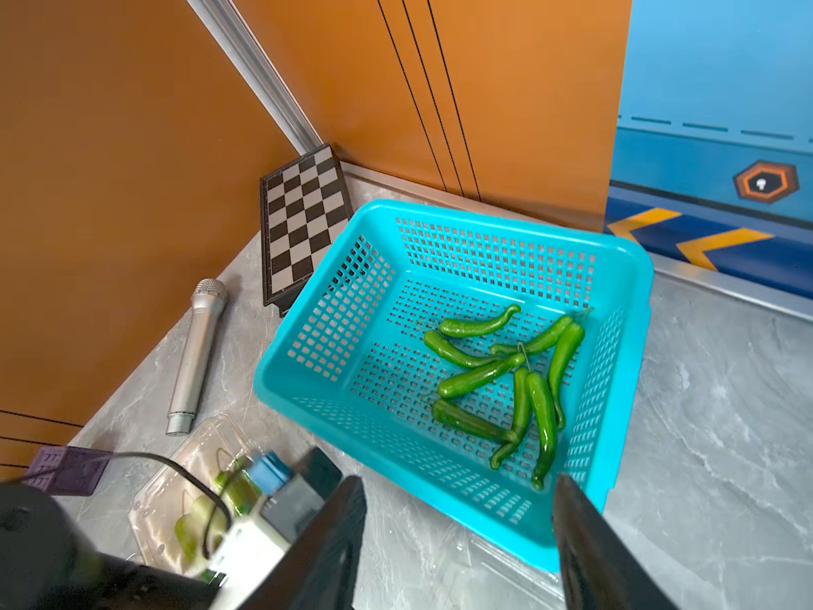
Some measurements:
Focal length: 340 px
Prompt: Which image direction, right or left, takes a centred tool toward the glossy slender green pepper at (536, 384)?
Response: Right.

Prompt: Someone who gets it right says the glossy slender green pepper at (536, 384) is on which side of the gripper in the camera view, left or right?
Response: Right.

